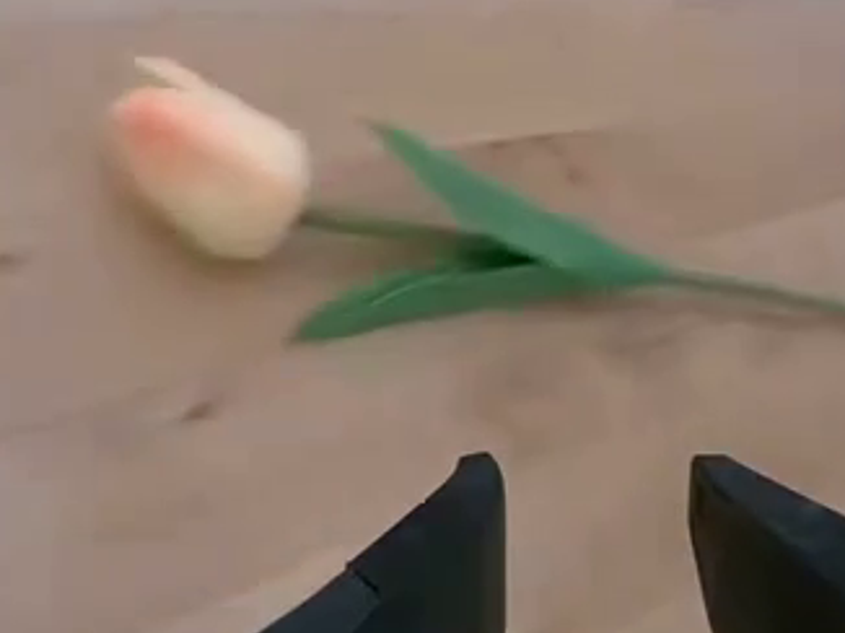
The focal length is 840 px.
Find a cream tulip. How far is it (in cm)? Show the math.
Location: (211, 162)
Edge pixels: (106, 108), (297, 219)
Size in pixels = √((297 - 106)² + (219 - 108)²) = 221 px
Physical size ≈ 4.8 cm
Depth = focal length × physical size / size in pixels = 840 × 4.8 / 221 = 18.2 cm
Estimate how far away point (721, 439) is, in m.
0.267
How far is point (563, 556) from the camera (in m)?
0.223
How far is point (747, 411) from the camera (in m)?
0.278
